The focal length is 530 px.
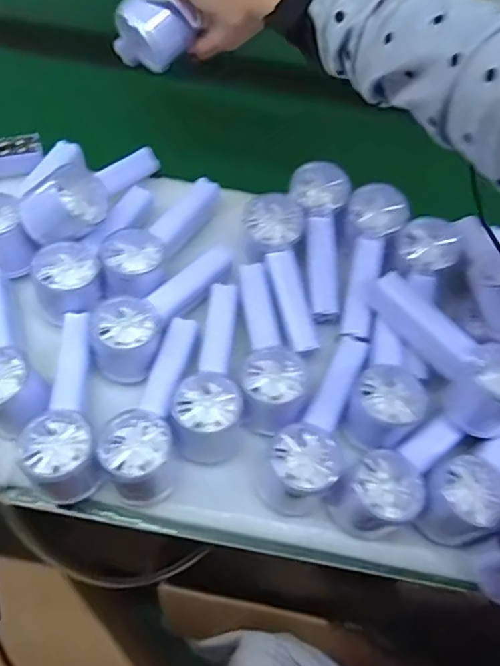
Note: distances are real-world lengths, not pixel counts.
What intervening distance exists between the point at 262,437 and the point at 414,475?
0.123 metres

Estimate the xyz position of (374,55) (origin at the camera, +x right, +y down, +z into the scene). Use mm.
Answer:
(71, -158, 300)

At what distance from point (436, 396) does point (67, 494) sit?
12.19 inches

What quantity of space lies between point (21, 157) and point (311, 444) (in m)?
0.399

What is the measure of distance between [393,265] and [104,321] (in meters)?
0.262

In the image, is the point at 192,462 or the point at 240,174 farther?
the point at 240,174

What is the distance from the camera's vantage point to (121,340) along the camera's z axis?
43.6 cm

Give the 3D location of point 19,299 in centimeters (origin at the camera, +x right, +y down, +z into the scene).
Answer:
(-21.8, -3.1, 50.2)

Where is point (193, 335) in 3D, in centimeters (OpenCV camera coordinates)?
(-4.9, 0.2, 46.0)

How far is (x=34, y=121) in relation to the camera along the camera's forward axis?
66.9 cm

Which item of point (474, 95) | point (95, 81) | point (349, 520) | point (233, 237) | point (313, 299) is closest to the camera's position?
point (474, 95)

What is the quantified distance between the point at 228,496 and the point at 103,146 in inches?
19.00

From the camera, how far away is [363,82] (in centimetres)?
31.3

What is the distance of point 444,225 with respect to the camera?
1.587 feet

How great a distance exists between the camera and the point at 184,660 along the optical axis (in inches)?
33.52

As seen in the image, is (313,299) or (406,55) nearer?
(406,55)

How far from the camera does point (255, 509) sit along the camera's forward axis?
430 mm

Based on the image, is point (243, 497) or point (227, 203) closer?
point (243, 497)

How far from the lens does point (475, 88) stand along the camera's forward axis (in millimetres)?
261

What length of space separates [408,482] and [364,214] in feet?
0.809

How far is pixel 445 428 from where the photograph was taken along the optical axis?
0.426m

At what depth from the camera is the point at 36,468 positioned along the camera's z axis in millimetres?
379

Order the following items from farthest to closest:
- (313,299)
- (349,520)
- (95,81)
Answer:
(95,81) → (313,299) → (349,520)
